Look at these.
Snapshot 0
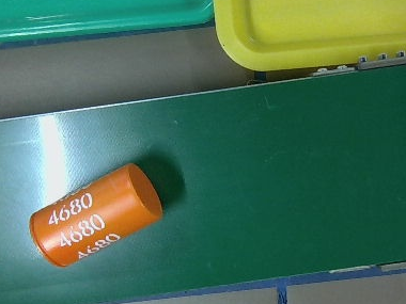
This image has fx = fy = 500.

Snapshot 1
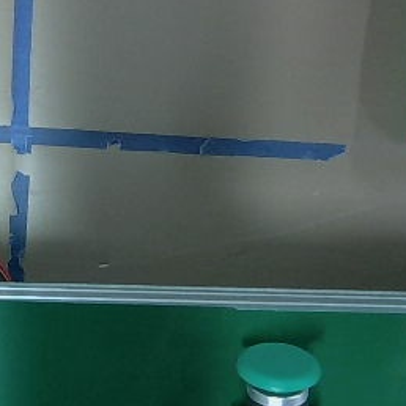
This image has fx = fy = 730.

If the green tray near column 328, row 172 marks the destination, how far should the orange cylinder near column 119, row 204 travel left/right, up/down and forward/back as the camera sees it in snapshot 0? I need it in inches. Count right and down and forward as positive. 6.0, -0.9, 1.0
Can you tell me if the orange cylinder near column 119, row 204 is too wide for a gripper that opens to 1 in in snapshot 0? Yes
